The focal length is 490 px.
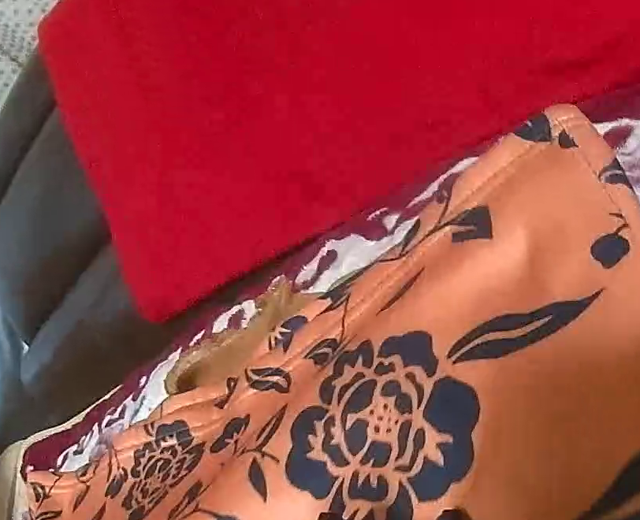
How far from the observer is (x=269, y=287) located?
399 millimetres

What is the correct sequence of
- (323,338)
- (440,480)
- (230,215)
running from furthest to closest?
1. (230,215)
2. (323,338)
3. (440,480)

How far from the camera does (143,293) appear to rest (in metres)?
0.55

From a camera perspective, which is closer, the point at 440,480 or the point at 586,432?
the point at 586,432

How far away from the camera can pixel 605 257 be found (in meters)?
0.12

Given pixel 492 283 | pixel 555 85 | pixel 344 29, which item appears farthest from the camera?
pixel 344 29

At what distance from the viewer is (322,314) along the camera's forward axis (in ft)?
0.78

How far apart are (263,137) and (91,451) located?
0.41 metres

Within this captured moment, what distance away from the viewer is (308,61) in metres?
0.42

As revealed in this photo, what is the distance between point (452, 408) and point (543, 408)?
29 mm

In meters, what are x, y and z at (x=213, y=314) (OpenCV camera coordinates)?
(-0.100, 0.048, 0.448)

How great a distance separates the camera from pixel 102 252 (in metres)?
0.61

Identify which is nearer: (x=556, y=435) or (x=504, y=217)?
(x=556, y=435)

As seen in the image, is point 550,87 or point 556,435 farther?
point 550,87

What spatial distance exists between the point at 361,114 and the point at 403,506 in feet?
1.14

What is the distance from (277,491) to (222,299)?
1.151 feet

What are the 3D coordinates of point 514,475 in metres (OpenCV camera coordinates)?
(0.045, 0.049, 0.098)

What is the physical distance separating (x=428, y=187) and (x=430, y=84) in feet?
0.38

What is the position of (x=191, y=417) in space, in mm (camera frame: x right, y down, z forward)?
(-80, 92, 278)

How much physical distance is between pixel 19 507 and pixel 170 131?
65.4 cm

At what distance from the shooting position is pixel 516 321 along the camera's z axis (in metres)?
0.13

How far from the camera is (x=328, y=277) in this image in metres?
0.33

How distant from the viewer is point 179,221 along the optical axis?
20.02 inches
